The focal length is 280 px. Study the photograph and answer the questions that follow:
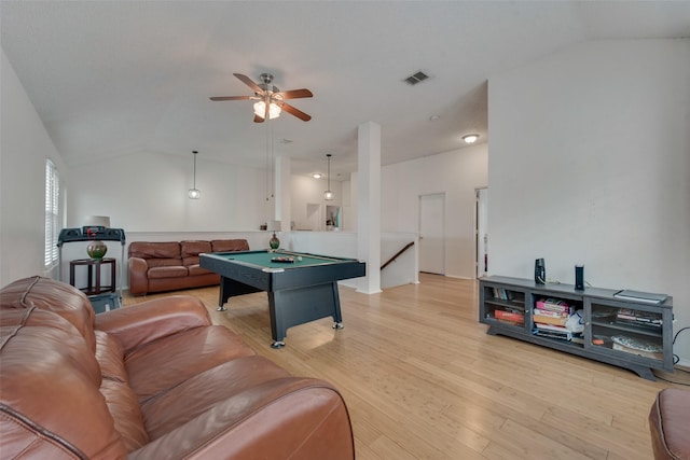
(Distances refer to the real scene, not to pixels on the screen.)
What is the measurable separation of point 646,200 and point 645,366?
1.39 metres

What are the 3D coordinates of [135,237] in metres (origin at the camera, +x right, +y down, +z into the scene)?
(-3.87, 0.14, 5.25)

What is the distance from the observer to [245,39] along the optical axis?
8.88 feet

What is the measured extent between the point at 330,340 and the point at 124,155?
21.6 feet

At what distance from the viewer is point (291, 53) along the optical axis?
2.92 metres

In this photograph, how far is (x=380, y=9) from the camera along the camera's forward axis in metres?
2.39

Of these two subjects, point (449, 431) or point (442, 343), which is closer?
point (449, 431)

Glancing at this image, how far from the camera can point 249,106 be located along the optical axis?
4.18 metres

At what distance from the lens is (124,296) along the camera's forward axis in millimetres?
4613

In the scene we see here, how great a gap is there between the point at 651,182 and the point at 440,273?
4479mm

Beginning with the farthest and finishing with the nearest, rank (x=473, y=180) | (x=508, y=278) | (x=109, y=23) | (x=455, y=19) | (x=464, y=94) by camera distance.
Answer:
(x=473, y=180) > (x=464, y=94) > (x=508, y=278) > (x=455, y=19) > (x=109, y=23)

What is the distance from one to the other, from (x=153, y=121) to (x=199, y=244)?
7.63ft

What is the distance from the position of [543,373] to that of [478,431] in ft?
3.37

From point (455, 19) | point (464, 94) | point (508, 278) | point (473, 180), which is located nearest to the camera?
point (455, 19)

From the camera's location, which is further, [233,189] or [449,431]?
[233,189]

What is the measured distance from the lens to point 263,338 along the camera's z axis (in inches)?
114

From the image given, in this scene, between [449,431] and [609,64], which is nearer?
[449,431]

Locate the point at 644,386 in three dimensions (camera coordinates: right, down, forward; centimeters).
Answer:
(217, 113, 206)

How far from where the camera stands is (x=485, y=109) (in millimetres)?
4328

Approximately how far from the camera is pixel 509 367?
230cm

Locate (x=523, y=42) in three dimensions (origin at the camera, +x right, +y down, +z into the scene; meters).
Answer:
(1.78, -1.87, 2.83)

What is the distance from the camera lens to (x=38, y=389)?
0.52 meters

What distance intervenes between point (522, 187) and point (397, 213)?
178 inches
